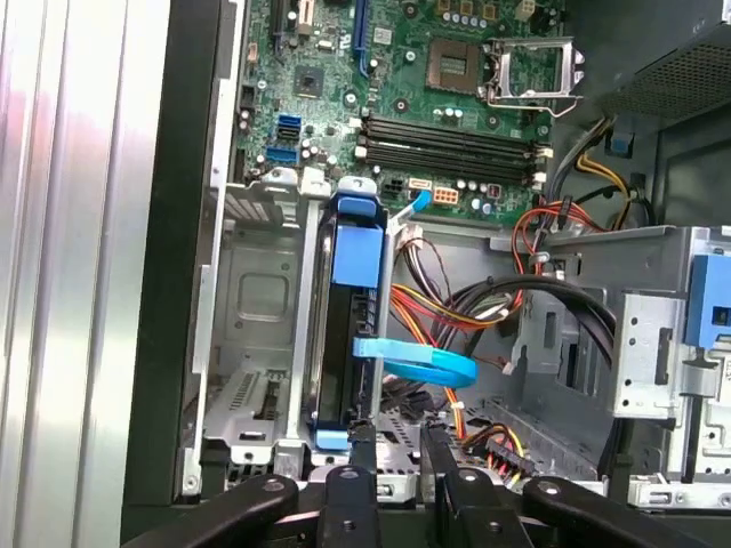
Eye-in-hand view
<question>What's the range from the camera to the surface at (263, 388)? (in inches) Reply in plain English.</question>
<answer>The image puts the surface at (263, 388) at a depth of 11.6 inches.</answer>
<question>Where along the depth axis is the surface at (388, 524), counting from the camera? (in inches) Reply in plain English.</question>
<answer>Seen from the camera, the surface at (388, 524) lies at a depth of 7.6 inches.</answer>
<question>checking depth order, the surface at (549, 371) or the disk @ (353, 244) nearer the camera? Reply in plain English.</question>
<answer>Between the surface at (549, 371) and the disk @ (353, 244), the lens is nearest to the disk @ (353, 244).</answer>
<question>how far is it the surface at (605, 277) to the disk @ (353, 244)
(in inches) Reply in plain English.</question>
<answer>Straight-line distance, the surface at (605, 277) to the disk @ (353, 244): 7.1 inches.</answer>
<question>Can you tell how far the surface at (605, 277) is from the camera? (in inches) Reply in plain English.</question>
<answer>Relative to the camera, the surface at (605, 277) sits at a depth of 11.3 inches.</answer>
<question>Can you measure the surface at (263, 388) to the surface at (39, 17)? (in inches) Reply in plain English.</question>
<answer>The surface at (263, 388) and the surface at (39, 17) are 12.5 inches apart.</answer>
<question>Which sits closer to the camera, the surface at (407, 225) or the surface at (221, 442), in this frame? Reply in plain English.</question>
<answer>For the surface at (407, 225) versus the surface at (221, 442), closer to the camera is the surface at (221, 442).</answer>
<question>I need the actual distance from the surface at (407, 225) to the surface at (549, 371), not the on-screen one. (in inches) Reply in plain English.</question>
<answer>Measured in 3D, the distance from the surface at (407, 225) to the surface at (549, 371) is 6.1 inches.</answer>
